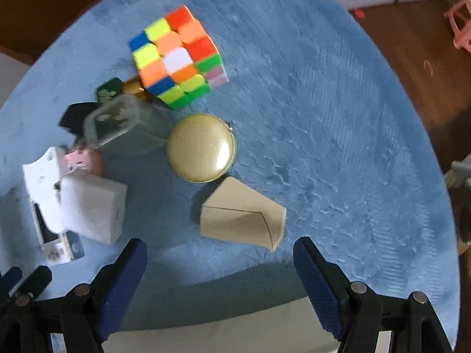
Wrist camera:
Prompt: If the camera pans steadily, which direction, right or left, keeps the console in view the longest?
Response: left

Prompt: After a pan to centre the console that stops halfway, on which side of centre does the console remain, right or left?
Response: left

